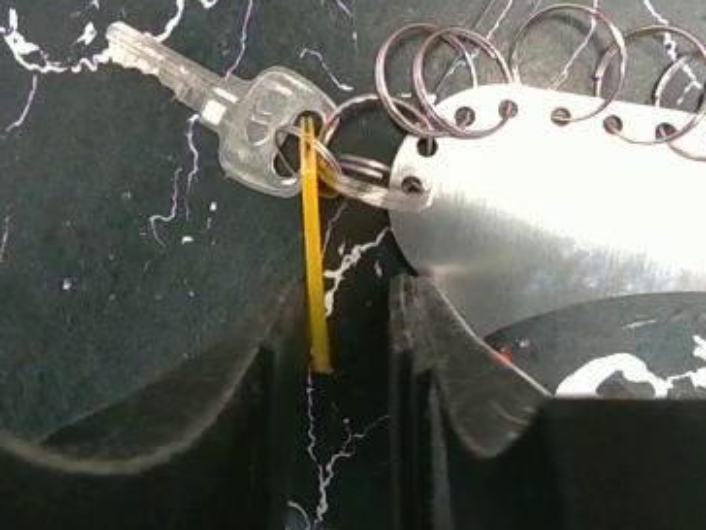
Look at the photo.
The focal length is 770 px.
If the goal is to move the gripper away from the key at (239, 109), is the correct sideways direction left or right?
right
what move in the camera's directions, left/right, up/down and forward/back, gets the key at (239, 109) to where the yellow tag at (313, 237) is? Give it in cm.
right 1.6 cm, down 2.6 cm, back 0.3 cm
